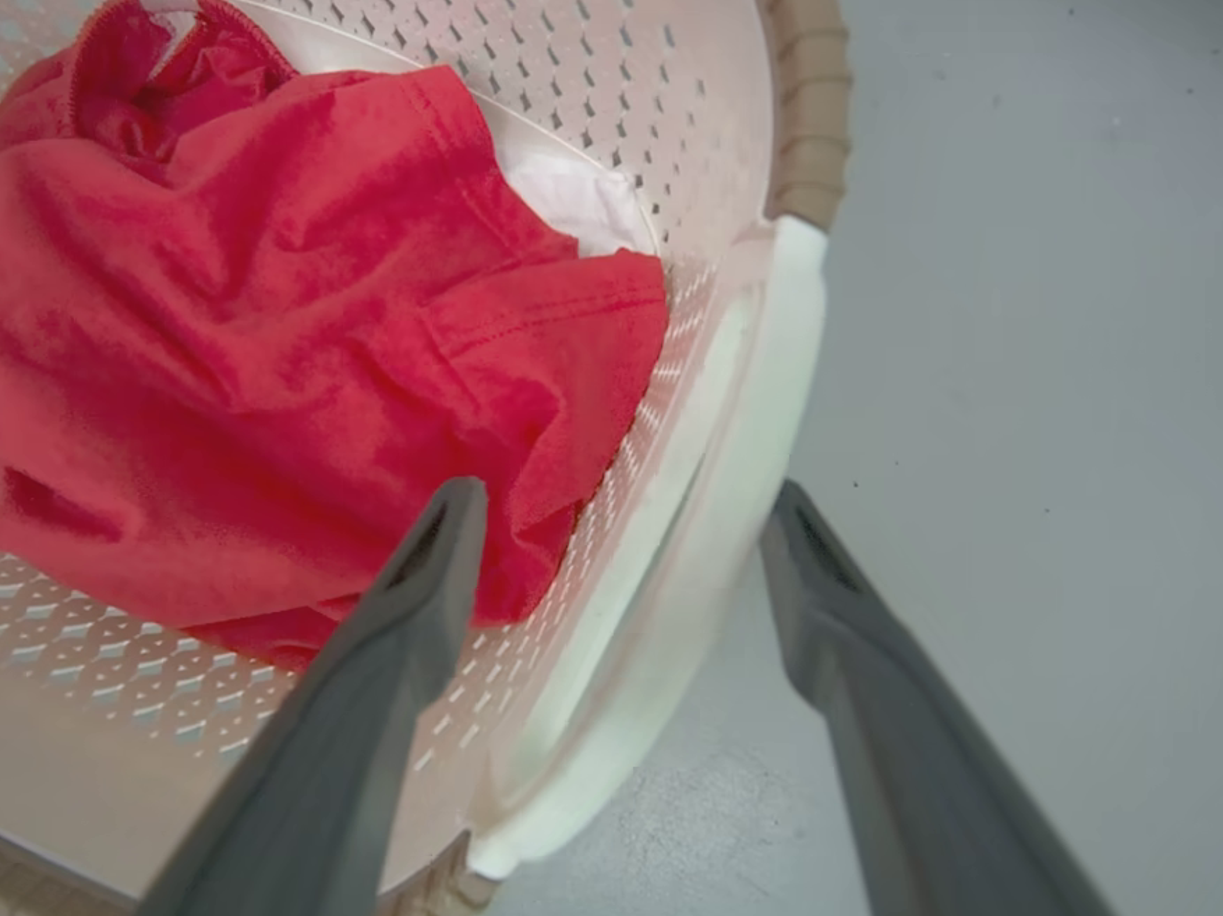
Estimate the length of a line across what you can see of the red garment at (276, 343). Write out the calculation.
Physical size ≈ 17.1 cm
Opposite edges: (170, 627), (378, 72)
Apparent size = √((378 − 170)² + (627 − 72)²) = 593 px
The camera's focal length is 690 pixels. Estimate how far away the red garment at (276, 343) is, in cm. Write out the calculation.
Depth = focal length × physical size / apparent size = 690 × 17.1 / 593 = 19.9 cm
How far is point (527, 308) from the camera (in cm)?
19.9
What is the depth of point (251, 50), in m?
0.233
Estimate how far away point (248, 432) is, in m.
0.195
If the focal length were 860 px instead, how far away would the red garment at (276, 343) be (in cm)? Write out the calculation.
Depth = focal length × physical size / apparent size = 860 × 17.1 / 593 = 24.8 cm
